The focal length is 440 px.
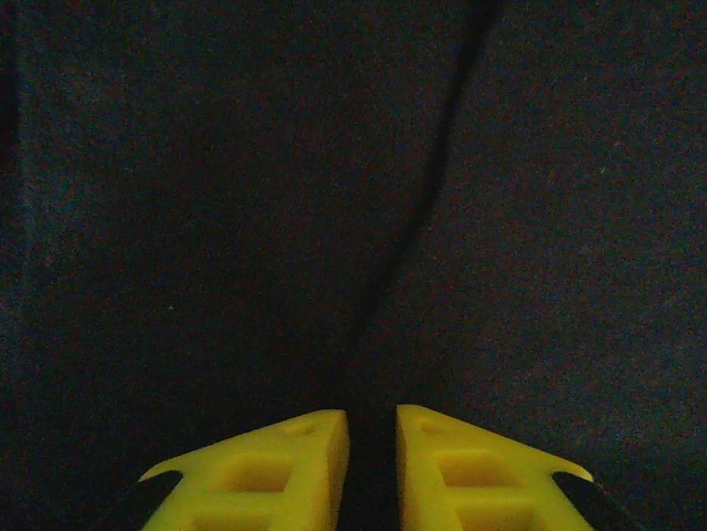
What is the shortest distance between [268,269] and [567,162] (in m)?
0.064

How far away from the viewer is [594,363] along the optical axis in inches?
4.14

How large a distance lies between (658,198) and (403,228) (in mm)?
57

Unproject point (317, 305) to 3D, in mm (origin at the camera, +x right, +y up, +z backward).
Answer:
(-9, -8, -90)

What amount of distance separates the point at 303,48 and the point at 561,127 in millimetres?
51

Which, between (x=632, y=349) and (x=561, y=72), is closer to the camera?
(x=561, y=72)

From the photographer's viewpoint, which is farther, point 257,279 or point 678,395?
point 678,395

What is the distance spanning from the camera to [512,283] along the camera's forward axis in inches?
3.72

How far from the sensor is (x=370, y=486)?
0.105 metres

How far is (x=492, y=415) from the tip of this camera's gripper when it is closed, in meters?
0.033

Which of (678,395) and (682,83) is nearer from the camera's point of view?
(682,83)

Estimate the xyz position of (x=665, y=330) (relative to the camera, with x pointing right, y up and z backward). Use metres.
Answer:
(0.075, -0.016, -0.105)

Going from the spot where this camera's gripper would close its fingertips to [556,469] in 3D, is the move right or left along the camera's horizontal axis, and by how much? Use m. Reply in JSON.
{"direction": "right", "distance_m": 0.028}

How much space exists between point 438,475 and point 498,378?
45mm

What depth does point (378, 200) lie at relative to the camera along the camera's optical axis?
8.5 cm

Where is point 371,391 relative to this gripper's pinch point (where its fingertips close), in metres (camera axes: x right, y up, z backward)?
(0.002, 0.006, -0.007)

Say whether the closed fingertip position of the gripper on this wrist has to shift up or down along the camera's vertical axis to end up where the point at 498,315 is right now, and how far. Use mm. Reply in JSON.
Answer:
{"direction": "up", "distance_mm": 24}

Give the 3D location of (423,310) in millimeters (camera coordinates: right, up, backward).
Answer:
(14, -10, -94)

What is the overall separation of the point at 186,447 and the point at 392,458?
4.8cm

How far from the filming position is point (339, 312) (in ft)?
0.299

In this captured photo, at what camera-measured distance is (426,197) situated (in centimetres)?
8.6

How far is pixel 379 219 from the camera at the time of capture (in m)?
0.086

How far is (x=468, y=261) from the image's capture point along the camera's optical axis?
92 millimetres

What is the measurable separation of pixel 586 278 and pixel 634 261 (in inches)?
0.48

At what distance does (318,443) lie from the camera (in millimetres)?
72
